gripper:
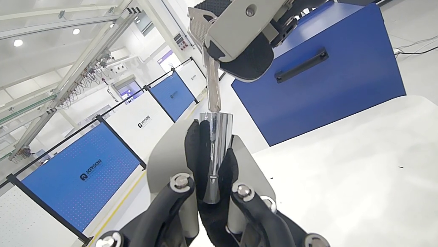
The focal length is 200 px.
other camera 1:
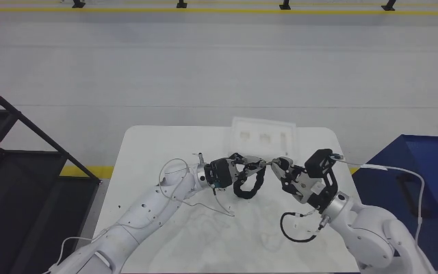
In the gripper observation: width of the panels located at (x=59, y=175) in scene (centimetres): 92.4
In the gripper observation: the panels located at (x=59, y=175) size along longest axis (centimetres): 133.2
